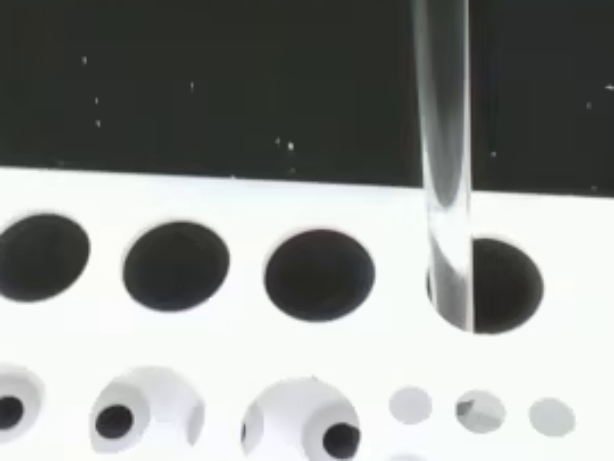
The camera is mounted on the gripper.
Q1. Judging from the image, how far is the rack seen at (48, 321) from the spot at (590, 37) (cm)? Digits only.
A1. 20.8

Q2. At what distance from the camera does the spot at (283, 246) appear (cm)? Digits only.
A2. 28.5

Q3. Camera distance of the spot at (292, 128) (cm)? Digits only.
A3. 40.3

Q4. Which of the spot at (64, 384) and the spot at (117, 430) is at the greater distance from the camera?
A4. spot at (117, 430)

